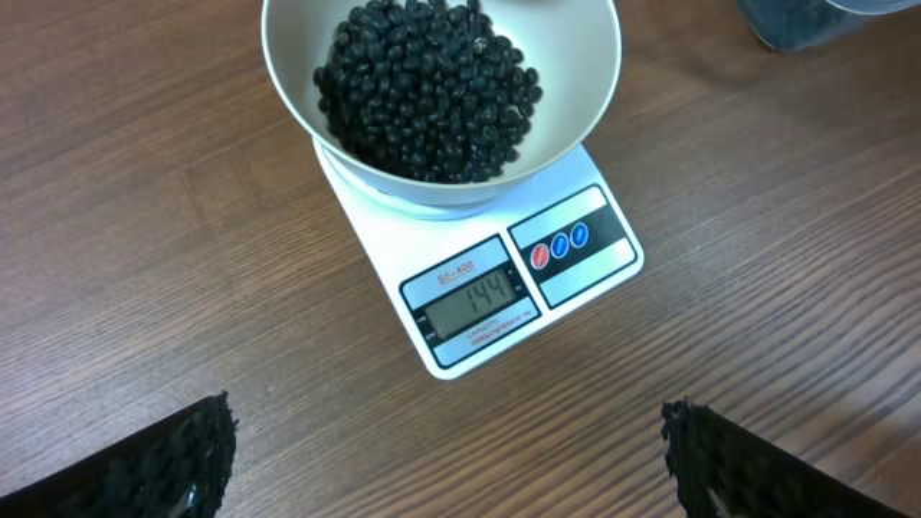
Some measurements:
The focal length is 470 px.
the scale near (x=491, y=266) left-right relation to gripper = Right
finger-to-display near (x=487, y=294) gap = 17.9 cm
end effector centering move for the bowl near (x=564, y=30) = 5.8 cm right; 7.3 cm up
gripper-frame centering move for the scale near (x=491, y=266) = 1.8 cm right; 5.3 cm down
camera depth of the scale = 27.6 cm
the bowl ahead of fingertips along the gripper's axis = 22.2 cm
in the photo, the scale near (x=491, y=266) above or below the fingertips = Above
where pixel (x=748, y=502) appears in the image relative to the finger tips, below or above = Below
